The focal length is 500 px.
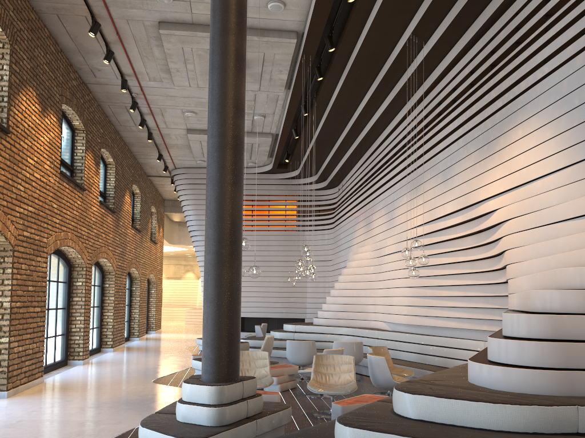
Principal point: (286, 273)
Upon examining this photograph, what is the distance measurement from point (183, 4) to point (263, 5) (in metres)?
1.27

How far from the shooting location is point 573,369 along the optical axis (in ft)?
11.2

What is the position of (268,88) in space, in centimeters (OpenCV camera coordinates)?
(-39, -393, 1071)

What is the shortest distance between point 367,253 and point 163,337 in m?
10.5

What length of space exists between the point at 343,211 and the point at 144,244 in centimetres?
781

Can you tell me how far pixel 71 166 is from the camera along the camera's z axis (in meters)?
11.0

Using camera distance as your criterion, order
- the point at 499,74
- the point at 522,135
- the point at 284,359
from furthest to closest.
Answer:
the point at 284,359, the point at 499,74, the point at 522,135

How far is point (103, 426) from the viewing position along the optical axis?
585 cm

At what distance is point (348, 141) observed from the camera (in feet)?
42.0

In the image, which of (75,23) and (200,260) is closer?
(75,23)

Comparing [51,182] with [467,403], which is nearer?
[467,403]

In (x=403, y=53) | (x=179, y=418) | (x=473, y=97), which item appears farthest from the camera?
(x=403, y=53)

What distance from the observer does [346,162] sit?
46.5 ft

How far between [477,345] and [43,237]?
7.55 m

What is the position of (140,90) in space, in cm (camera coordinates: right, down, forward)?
(-326, -409, 1126)

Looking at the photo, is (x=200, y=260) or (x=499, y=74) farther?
(x=200, y=260)

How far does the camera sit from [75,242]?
414 inches

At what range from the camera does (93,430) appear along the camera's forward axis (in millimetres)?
5696

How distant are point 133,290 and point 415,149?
12049 millimetres

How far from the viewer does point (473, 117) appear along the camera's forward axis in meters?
7.17

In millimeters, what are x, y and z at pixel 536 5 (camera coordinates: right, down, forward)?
(2812, -3019, 5665)

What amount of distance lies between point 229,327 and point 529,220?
3.51 metres

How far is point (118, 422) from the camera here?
6052 mm
